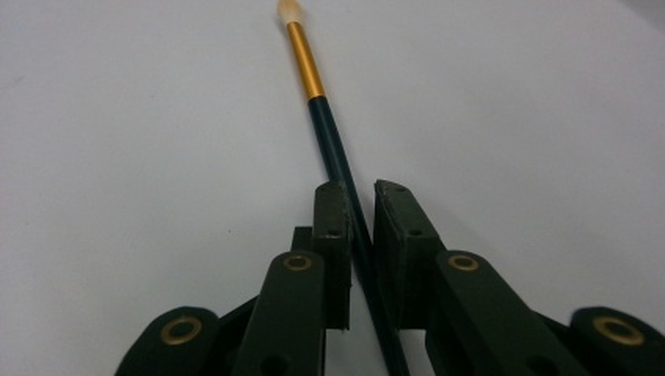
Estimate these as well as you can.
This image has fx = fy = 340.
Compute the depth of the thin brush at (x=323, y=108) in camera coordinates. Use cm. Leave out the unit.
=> 12.1
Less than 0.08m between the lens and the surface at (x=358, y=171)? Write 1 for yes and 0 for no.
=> 0
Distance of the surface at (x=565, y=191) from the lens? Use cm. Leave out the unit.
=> 11.6
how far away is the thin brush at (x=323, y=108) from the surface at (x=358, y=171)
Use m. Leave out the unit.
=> 0.026
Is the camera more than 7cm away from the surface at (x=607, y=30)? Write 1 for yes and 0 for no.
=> 1
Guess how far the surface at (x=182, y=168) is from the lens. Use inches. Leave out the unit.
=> 4.7
